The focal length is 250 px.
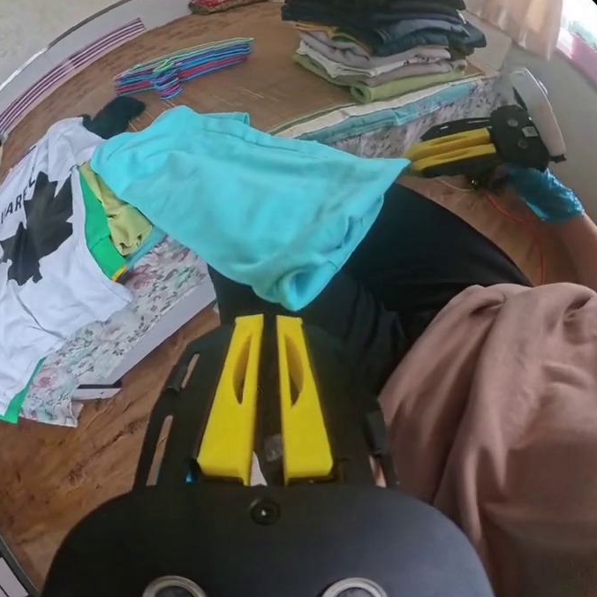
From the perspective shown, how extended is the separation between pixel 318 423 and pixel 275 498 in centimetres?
2.8

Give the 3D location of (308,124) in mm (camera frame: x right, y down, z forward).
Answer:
(29, -379, 474)

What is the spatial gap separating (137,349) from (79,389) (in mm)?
260

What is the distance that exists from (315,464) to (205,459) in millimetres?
31

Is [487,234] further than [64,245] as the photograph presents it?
Yes

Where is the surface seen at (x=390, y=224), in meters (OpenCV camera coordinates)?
(0.126, -0.100, 0.322)

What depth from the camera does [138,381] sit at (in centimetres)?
85.8

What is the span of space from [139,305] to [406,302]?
1.830ft

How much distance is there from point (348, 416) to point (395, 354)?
198 mm

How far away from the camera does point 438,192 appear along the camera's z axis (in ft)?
3.677

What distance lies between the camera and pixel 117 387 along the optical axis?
0.807 metres

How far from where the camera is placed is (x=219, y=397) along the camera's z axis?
2.93 inches

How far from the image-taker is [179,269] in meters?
0.538

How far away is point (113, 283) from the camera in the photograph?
1.161 feet

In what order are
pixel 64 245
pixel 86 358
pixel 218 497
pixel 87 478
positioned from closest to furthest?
1. pixel 218 497
2. pixel 64 245
3. pixel 86 358
4. pixel 87 478

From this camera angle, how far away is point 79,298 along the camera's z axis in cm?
33.1

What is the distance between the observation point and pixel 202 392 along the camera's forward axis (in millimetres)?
75

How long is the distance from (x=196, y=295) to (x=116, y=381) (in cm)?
56.3

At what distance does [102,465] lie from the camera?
0.728 m

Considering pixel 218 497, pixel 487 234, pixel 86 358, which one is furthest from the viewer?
pixel 487 234

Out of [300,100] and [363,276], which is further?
[300,100]

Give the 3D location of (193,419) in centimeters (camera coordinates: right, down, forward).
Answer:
(-3.2, 3.7, 6.7)

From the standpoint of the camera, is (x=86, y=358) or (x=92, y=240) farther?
(x=86, y=358)
